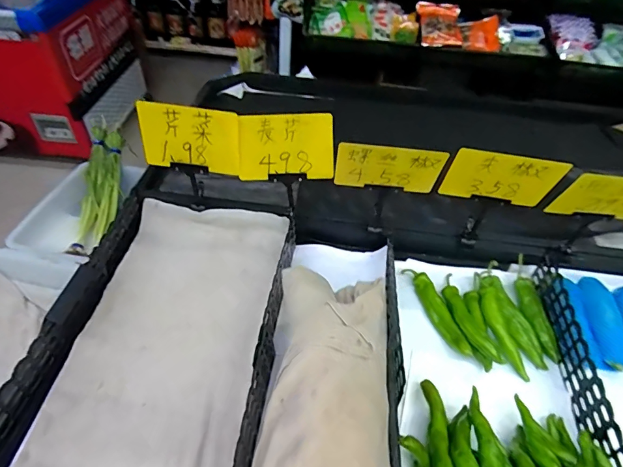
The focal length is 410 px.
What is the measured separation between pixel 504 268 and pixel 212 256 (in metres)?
0.692

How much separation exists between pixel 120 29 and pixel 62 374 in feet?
7.572

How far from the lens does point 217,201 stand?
3.326 ft

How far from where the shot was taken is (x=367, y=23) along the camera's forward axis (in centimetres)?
201.3

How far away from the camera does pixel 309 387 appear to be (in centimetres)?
54.0

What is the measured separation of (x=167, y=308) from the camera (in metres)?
0.866

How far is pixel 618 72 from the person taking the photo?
198.2 cm

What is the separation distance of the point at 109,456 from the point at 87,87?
1.962 metres

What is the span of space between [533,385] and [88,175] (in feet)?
4.212

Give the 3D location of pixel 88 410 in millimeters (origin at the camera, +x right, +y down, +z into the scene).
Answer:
(-386, 306, 708)

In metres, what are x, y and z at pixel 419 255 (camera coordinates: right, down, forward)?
(0.264, 0.053, 1.001)

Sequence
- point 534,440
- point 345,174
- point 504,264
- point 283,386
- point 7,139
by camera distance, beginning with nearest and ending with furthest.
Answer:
1. point 283,386
2. point 534,440
3. point 345,174
4. point 504,264
5. point 7,139

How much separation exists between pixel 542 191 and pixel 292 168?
506 millimetres

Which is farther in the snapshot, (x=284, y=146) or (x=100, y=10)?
(x=100, y=10)

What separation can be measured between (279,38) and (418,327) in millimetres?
1788

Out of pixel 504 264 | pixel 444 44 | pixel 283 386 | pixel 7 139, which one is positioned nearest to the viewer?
pixel 283 386

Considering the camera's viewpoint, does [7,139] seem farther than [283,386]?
Yes

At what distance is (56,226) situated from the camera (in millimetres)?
1234

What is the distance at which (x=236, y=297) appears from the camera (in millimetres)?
885

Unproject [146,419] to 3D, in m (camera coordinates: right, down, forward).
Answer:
(-0.286, 0.322, 0.711)

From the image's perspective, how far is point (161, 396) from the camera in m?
0.737

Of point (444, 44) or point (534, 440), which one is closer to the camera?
point (534, 440)

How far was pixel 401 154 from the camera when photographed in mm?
774
